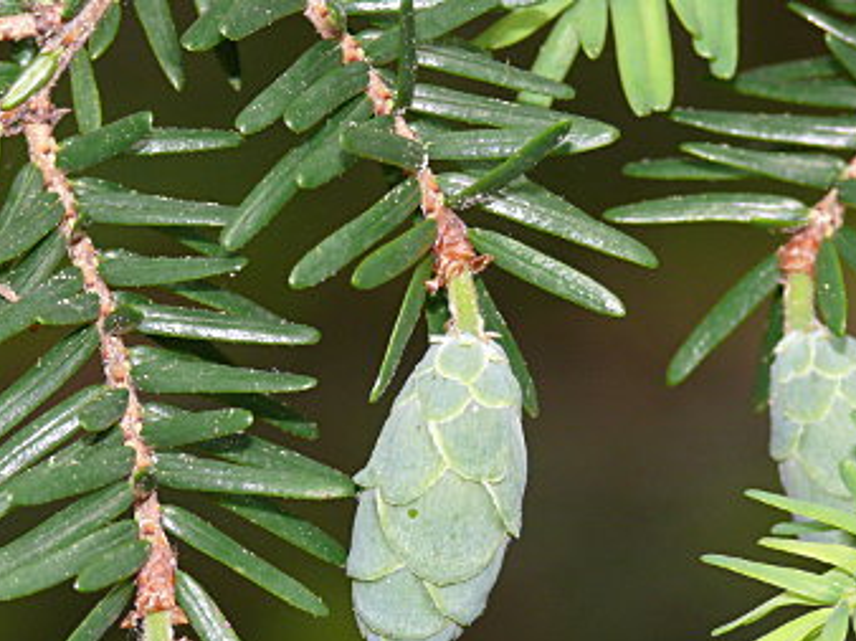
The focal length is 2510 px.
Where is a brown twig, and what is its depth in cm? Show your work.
Location: (110, 366)
Edges: (44, 102), (176, 619)
Apparent size = √((176 − 44)² + (619 − 102)²) = 534 px
Real size ≈ 2.9 cm
Distance from the camera = focal length × real size / apparent size = 2510 × 2.9 / 534 = 13.6 cm
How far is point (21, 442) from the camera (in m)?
0.138
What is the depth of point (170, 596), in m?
0.136
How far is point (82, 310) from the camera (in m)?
0.135
